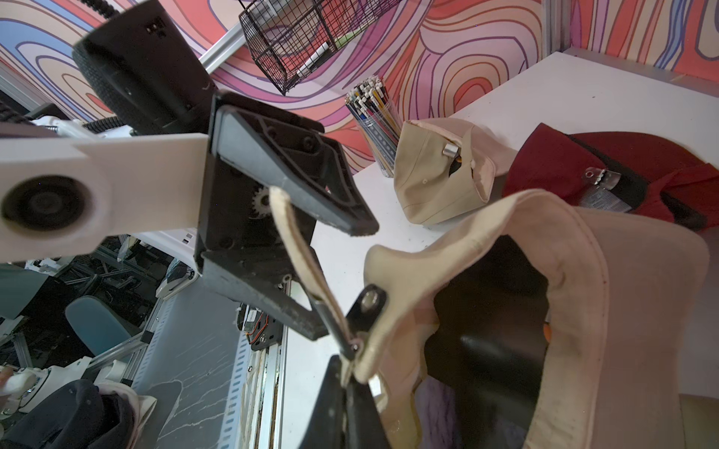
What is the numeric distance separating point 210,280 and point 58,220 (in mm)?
67

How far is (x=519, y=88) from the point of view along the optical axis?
21.05 inches

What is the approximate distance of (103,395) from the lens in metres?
0.491

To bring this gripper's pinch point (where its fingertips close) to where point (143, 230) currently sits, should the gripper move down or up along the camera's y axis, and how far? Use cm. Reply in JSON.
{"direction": "up", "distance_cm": 4.8}

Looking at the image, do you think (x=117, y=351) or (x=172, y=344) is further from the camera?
(x=117, y=351)

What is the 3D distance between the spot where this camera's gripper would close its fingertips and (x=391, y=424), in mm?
82

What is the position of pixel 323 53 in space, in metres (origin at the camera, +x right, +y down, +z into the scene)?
(-0.040, -0.268, 0.423)

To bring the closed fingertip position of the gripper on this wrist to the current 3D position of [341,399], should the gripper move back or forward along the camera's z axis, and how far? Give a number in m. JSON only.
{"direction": "back", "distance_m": 0.024}

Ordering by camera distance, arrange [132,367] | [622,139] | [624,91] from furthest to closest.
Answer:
[132,367] → [624,91] → [622,139]

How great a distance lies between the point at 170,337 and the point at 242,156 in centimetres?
76.8

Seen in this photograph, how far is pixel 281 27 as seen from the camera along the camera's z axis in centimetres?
49.2

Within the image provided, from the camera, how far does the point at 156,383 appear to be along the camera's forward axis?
588mm

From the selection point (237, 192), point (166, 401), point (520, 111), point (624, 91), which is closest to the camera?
point (237, 192)

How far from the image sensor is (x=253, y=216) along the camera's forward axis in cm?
15.4

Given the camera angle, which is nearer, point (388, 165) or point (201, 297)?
point (388, 165)

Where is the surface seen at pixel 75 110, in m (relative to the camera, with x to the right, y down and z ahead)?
(-0.609, -0.237, 0.561)

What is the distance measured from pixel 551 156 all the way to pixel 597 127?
0.497 ft

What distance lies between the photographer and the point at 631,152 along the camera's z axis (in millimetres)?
304

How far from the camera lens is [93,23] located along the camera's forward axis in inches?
18.64

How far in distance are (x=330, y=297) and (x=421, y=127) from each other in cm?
42.3

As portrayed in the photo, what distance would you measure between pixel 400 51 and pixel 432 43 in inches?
2.79

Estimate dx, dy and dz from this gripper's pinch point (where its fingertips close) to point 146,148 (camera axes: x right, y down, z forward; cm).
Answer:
(-9.2, -8.3, 1.9)

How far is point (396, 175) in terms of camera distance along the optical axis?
483mm

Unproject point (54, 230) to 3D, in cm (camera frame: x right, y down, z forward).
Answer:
(-10.5, 0.2, 9.0)

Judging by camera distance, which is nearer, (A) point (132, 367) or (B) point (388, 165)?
(B) point (388, 165)

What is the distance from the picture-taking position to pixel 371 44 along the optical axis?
0.550 meters

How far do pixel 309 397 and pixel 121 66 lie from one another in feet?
1.350
